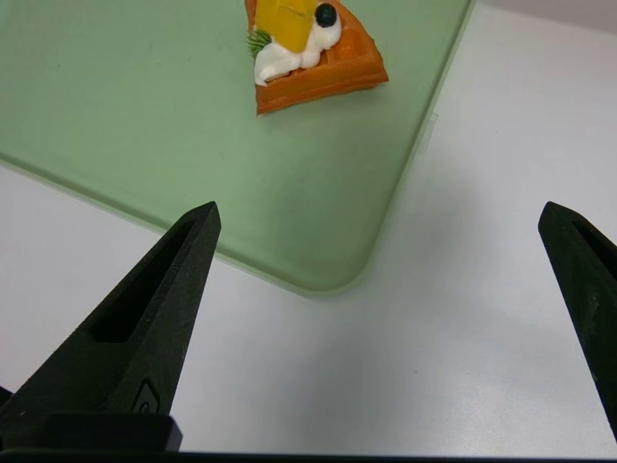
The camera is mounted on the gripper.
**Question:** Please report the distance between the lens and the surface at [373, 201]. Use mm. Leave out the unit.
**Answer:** 266

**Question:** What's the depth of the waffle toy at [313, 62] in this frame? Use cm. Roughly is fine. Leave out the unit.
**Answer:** 25

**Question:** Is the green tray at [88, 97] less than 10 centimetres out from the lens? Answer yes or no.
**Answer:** no

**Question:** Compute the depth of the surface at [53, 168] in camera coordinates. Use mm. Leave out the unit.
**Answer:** 329

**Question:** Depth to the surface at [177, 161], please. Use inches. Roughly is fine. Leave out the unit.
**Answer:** 12

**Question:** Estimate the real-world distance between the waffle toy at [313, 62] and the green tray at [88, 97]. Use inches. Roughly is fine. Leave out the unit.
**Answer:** 8

